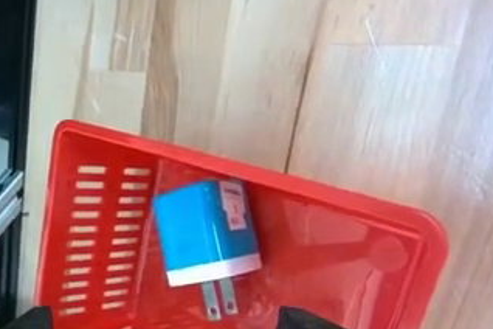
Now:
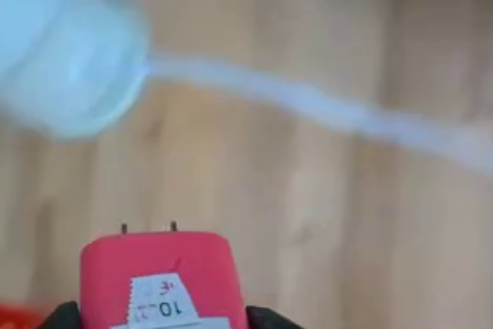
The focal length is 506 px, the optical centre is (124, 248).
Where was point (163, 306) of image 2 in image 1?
moved
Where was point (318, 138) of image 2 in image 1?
out of view
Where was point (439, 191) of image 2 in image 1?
out of view
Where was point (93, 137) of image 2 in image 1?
out of view
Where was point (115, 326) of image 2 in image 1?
moved
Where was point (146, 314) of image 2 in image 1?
moved
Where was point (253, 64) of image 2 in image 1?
out of view
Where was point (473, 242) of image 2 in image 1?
out of view
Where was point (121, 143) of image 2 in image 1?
out of view
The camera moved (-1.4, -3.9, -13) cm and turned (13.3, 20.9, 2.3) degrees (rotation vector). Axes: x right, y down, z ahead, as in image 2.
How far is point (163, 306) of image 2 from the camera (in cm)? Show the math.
Match in image 1: it moved, so can't triangulate
Depth ≈ 9.5 cm
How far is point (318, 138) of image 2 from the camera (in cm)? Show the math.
Match in image 1: out of view, so can't triangulate
Depth ≈ 30.2 cm
